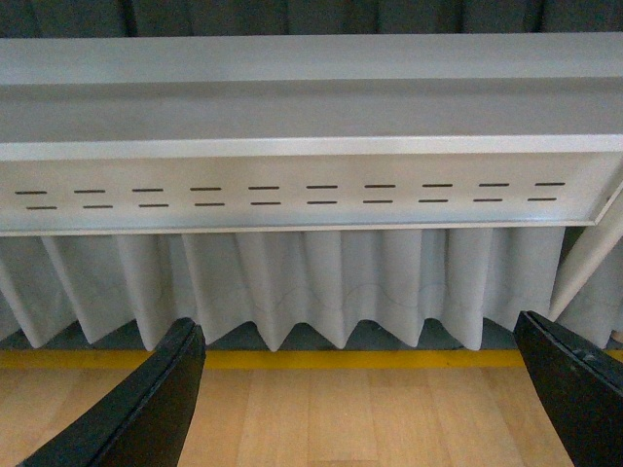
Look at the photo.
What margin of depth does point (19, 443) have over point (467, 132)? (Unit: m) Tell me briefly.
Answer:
0.233 meters more distance.
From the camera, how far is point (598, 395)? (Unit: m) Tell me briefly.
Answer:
Around 0.073 meters.
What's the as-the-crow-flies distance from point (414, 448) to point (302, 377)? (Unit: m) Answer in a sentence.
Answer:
It comes to 0.249 meters.
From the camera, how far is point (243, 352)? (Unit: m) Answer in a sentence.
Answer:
I'd say 0.849 meters.
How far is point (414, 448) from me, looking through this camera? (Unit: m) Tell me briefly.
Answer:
0.660 meters from the camera.
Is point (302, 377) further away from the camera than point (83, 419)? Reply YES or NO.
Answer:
YES.
